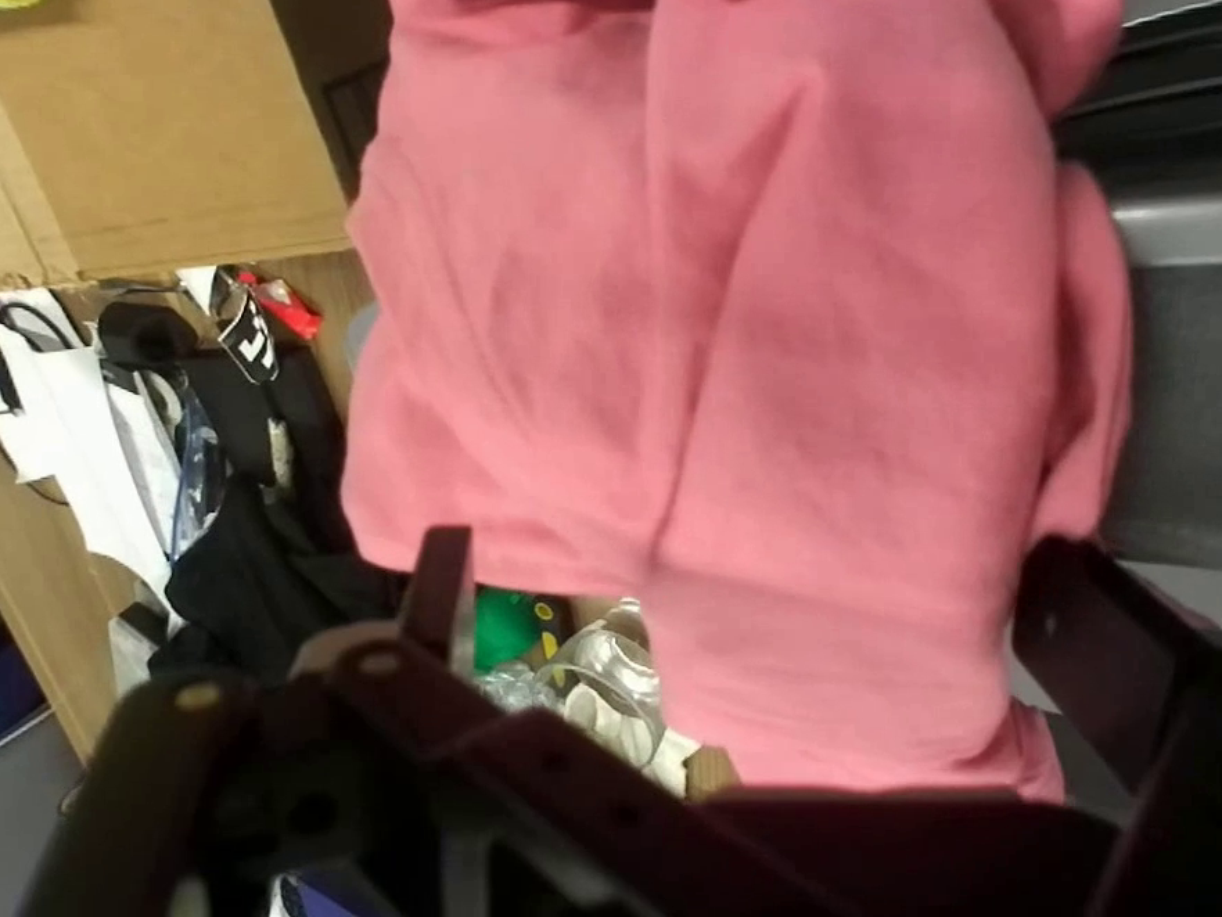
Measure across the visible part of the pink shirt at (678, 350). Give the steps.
True size: about 12.6 cm
Edges: (368, 342), (1131, 362)
Size in the image = sqrt((1131 - 368)^2 + (362 - 342)^2) = 763 px
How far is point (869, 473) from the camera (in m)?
0.139
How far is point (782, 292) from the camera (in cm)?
13.6
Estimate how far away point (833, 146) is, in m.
0.130
